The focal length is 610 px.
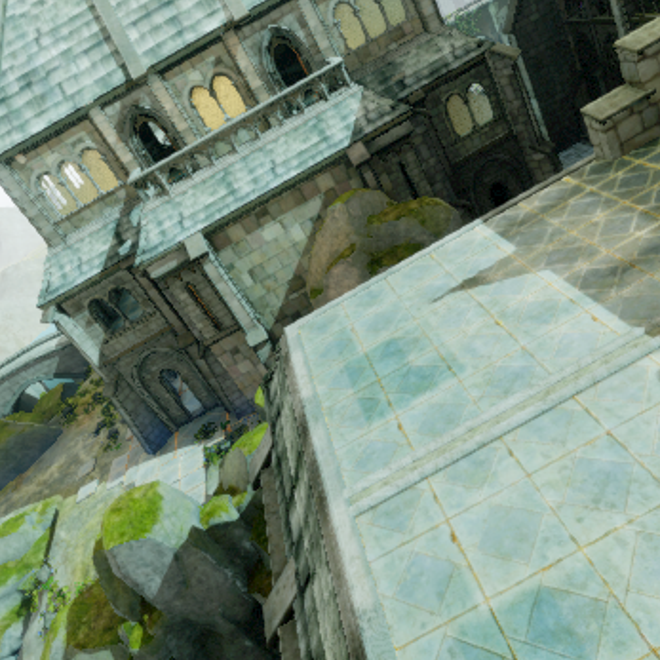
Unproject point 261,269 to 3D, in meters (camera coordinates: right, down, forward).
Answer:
(-2.70, -2.48, 24.16)

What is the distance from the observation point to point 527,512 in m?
6.25

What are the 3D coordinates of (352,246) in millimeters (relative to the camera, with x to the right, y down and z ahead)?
(821, -2994, 21248)

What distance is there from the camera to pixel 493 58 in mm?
23816

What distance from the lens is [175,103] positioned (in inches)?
935

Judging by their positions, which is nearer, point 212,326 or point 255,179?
point 255,179

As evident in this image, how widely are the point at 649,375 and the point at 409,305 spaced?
445 cm

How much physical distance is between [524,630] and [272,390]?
8.21 m

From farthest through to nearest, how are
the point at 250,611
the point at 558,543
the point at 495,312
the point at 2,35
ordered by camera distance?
the point at 2,35 → the point at 250,611 → the point at 495,312 → the point at 558,543

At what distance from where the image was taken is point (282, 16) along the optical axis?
23105 mm

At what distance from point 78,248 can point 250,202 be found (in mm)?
7984

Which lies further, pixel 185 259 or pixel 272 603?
pixel 185 259

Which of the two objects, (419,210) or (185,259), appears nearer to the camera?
(419,210)

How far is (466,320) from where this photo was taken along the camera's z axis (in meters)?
9.39

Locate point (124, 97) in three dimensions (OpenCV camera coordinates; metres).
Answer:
(-7.95, -9.06, 23.43)

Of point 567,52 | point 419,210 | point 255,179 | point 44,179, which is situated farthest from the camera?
point 567,52

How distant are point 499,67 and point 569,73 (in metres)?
12.5

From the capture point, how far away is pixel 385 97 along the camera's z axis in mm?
22291

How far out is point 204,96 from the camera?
35.4 m

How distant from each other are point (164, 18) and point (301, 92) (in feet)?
20.6

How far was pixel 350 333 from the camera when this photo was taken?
10780 mm

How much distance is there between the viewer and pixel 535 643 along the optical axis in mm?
5235

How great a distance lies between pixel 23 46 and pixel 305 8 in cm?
1130
